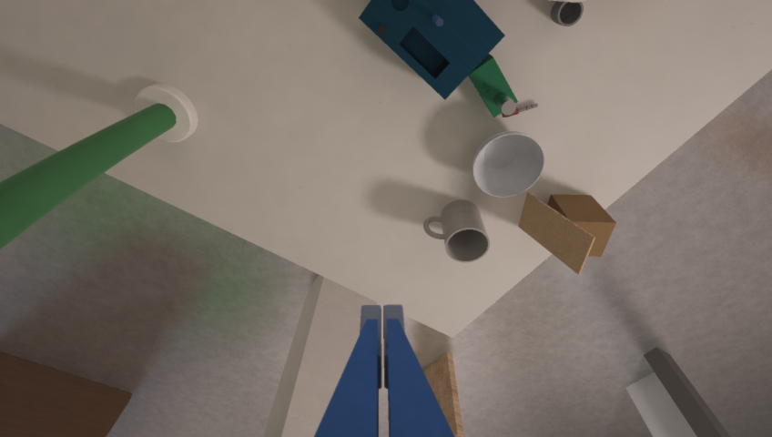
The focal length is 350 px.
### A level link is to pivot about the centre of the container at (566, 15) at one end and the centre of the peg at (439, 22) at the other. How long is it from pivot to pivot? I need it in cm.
17.8 centimetres

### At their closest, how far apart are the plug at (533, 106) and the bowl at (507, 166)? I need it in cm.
2.4 centimetres

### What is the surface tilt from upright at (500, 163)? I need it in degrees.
89°

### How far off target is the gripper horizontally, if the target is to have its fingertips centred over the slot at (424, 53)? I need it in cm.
5.0 centimetres

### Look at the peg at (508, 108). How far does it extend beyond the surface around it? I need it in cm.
4.7 centimetres

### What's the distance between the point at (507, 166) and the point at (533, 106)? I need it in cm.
10.6 centimetres

